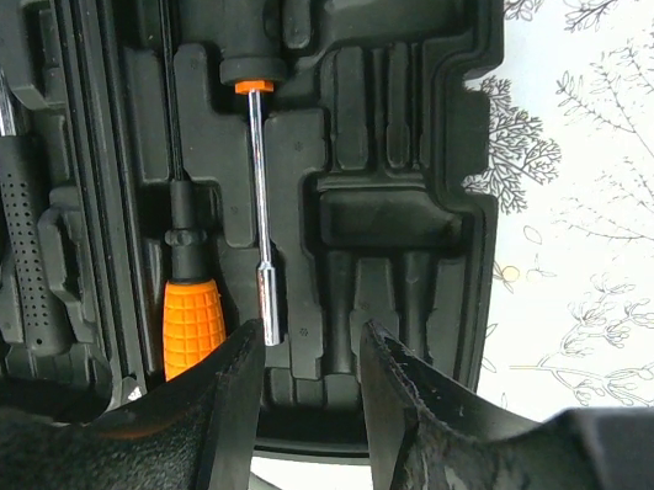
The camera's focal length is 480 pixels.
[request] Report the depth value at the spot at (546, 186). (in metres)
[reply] 0.188
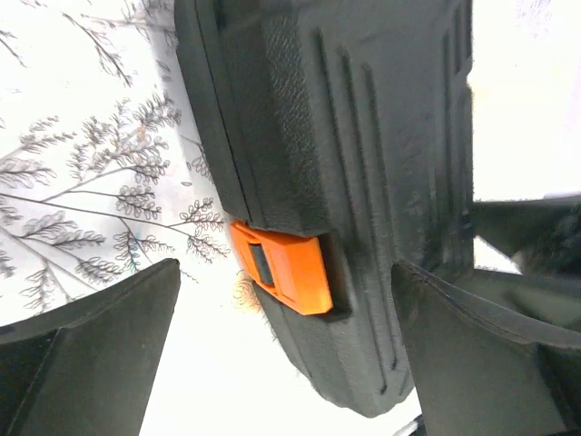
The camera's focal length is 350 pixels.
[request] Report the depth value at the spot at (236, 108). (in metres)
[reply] 0.123
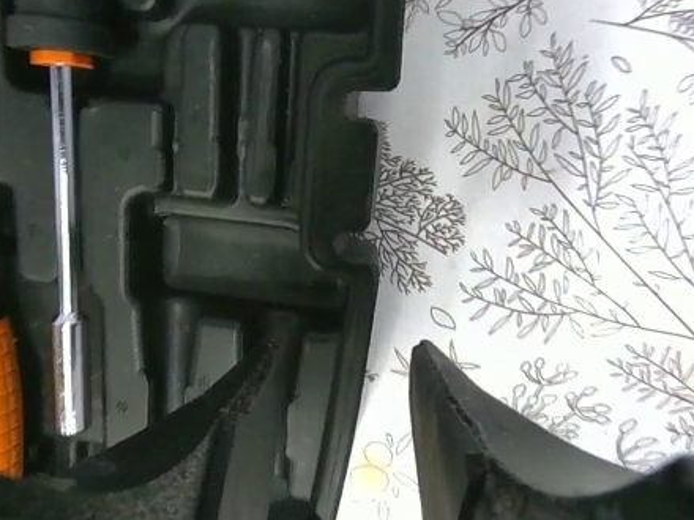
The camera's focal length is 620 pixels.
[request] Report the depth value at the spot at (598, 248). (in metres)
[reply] 0.173
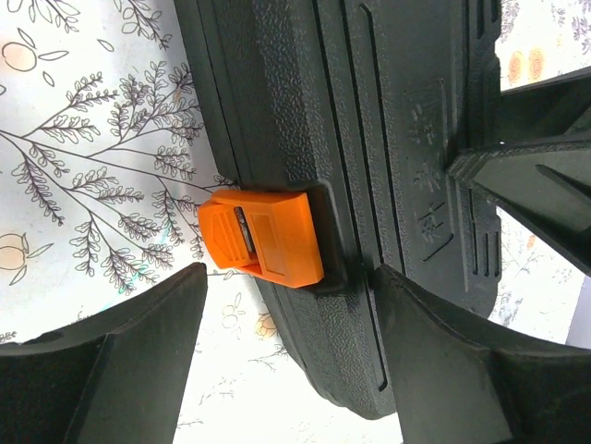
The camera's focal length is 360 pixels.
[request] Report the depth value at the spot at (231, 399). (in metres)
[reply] 0.202
